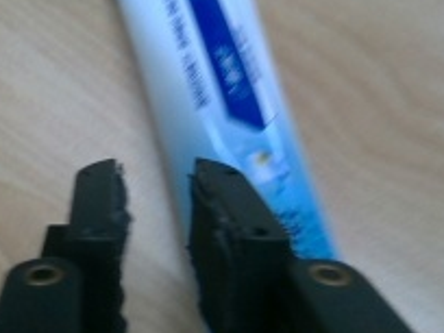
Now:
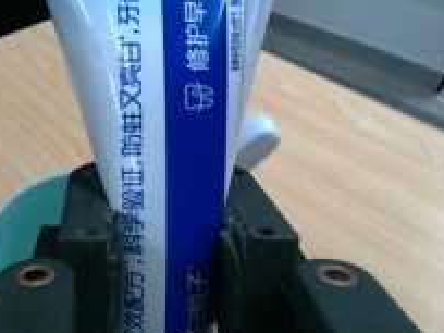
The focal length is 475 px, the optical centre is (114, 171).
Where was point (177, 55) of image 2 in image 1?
moved
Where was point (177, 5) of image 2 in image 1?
moved
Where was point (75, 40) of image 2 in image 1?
moved
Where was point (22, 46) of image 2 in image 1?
out of view
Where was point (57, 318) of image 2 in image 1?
on the gripper
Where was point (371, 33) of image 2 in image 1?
out of view
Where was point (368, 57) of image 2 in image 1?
out of view
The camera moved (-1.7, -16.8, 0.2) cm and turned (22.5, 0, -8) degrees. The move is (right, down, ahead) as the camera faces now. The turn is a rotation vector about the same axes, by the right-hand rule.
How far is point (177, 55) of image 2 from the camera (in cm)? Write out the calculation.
Same point in image 1: it moved, so can't triangulate
Depth ≈ 7.3 cm
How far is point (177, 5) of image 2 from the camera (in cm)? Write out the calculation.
Same point in image 1: it moved, so can't triangulate
Depth ≈ 7.2 cm
